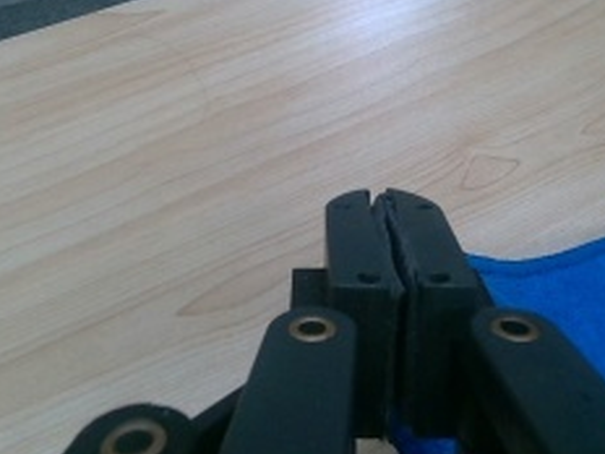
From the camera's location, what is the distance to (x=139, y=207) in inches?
9.16

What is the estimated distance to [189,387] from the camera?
0.19 m

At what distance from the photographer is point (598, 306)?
207 millimetres

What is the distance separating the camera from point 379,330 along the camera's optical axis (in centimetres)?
8.2

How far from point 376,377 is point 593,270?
6.60 inches

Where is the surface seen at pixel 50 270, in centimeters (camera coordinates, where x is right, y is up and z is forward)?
(-9.5, -1.6, 21.7)

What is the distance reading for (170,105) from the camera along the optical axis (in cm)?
26.3

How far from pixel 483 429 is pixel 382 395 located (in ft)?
0.05

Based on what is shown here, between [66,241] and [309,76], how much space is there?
133 millimetres

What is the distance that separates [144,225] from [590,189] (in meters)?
0.19

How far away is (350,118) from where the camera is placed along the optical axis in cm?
25.8

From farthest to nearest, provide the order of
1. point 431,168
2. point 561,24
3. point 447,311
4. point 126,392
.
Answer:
point 561,24
point 431,168
point 126,392
point 447,311

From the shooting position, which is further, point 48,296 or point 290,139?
point 290,139

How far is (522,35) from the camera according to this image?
0.29m

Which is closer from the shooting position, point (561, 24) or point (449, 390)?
point (449, 390)

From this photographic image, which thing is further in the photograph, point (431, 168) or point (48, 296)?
point (431, 168)

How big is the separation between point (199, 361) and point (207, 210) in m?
0.06

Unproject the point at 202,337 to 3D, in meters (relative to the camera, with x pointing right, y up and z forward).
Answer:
(-0.035, -0.039, 0.203)

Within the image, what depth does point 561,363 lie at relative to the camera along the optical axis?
0.07 metres

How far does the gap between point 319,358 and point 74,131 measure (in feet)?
0.72

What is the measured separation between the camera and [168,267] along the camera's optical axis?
218 millimetres

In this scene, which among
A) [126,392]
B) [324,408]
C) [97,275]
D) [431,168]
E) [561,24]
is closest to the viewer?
[324,408]

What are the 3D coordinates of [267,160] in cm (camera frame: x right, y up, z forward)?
(-1.5, 2.9, 24.5)
